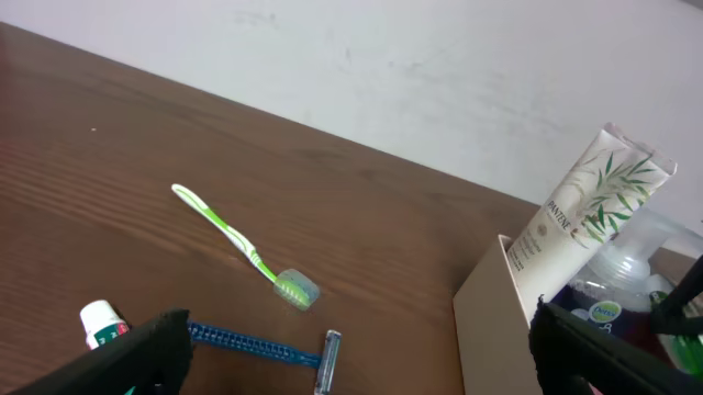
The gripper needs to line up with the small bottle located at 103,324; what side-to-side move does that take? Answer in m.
0.153 m to the left
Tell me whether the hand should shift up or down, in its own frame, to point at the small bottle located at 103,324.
down
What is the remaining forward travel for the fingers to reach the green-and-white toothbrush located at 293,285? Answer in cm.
16.4 cm
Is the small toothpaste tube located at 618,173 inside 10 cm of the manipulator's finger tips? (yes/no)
no
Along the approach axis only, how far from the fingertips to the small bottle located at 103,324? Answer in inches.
3.5 in
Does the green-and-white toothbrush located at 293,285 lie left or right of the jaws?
left
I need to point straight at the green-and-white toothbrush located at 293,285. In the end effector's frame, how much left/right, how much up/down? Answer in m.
0.050 m to the left / 0.124 m down
